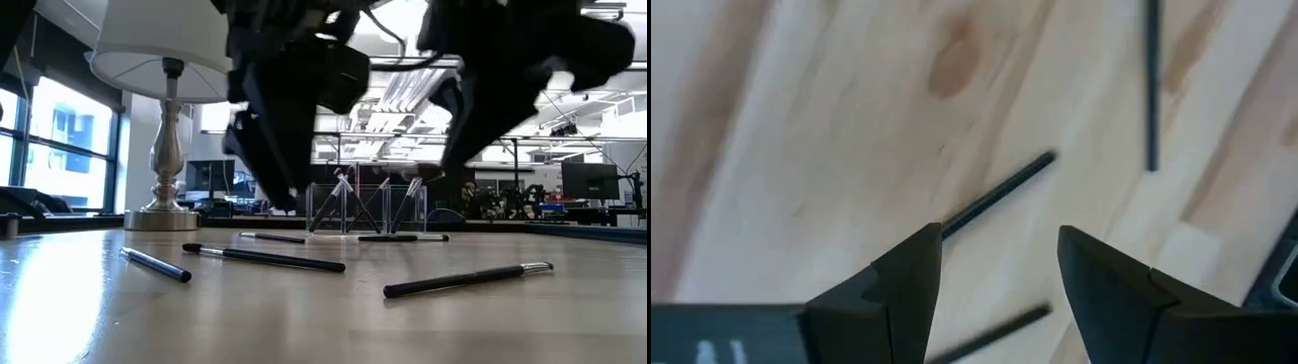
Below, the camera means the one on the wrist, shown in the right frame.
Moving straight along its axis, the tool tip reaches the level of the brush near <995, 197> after 1.8 in.
